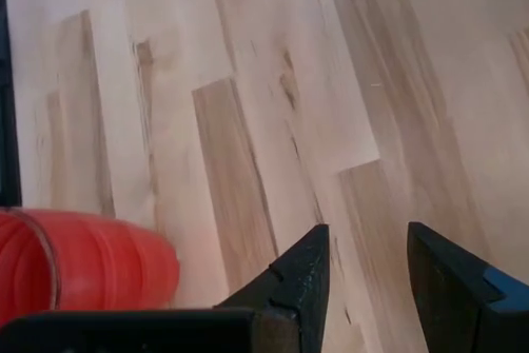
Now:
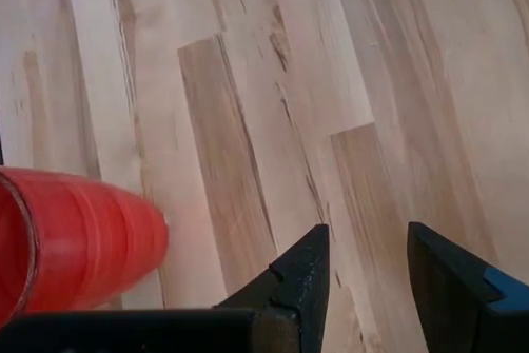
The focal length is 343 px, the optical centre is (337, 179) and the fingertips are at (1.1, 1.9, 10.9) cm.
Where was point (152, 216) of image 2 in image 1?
[164, 249]
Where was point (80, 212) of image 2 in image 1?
[97, 247]
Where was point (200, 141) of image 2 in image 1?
[212, 178]
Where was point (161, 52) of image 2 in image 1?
[177, 93]
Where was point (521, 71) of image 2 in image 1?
[520, 108]
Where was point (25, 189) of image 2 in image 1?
[48, 227]
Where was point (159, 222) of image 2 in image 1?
[171, 255]
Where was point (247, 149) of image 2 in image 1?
[257, 185]
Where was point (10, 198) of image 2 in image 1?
[32, 236]
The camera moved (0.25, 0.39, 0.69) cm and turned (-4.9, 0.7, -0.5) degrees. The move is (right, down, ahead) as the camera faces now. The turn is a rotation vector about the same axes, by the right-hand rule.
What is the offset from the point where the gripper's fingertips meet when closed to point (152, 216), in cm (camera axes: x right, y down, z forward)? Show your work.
Same point in image 1: (164, 249)
Lens distortion: small
With the camera's turn undone = (164, 249) rotated by (4.9, -0.7, 0.5) degrees = (161, 218)
Parallax in x = 161 - 152 = 9 px, too small to triangulate
Estimated depth ≈ 23.7 cm
Right of the camera = (x - centre x) × depth / focal length = (152 - 337) × 23.7 / 343 = -12.8 cm
Down from the camera = (y - centre y) × depth / focal length = (216 - 179) × 23.7 / 343 = 2.6 cm
Offset = (right, down, depth) - fingertips = (-12.8, 2.6, 23.7) - (1.1, 1.9, 10.9) = (-13.9, 0.7, 12.8) cm
Between the fingers? no
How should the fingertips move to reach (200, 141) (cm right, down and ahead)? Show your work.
Same point in image 1: (212, 178)
Lens distortion: small
With the camera's turn undone = (212, 178) rotated by (4.9, -0.7, 0.5) degrees = (207, 147)
Parallax in x = 207 - 200 = 7 px, too small to triangulate
Estimated depth ≈ 25.5 cm
Right of the camera = (x - centre x) × depth / focal length = (200 - 337) × 25.5 / 343 = -10.2 cm
Down from the camera = (y - centre y) × depth / focal length = (141 - 179) × 25.5 / 343 = -2.8 cm
Offset = (right, down, depth) - fingertips = (-10.2, -2.8, 25.5) - (1.1, 1.9, 10.9) = (-11.3, -4.7, 14.6) cm
Between the fingers? no
